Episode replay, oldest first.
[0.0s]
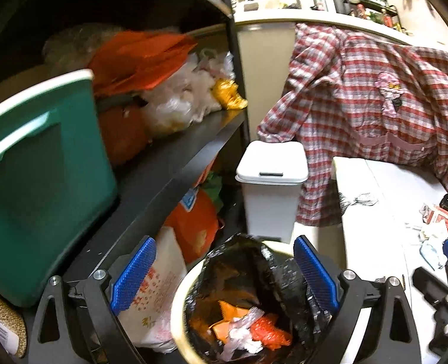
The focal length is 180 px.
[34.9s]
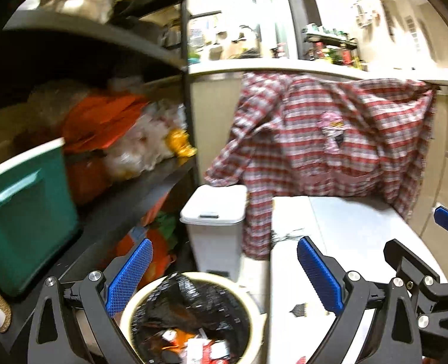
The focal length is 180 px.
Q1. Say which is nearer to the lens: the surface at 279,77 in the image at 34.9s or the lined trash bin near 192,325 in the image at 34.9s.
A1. The lined trash bin near 192,325 in the image at 34.9s

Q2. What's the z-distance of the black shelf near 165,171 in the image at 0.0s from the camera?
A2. ~25.8 centimeters

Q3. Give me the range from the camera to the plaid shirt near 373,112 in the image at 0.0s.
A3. ~44.9 centimeters

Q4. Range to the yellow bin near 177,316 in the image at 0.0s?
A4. ~23.2 centimeters

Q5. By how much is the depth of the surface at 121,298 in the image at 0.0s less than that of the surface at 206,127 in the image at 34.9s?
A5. 62.5 centimeters

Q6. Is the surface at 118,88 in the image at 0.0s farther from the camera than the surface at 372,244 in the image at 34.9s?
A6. No

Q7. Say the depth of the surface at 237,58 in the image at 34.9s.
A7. ~86.2 centimeters

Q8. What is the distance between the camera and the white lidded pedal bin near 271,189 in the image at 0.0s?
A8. ~48.7 centimeters

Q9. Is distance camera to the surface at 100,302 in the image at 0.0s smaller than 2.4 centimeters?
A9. No

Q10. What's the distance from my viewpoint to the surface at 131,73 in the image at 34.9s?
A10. ~52.2 centimeters

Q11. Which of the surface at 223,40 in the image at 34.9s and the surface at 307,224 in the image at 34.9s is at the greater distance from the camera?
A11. The surface at 223,40 in the image at 34.9s

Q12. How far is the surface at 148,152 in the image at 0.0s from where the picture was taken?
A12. ~33.8 centimeters

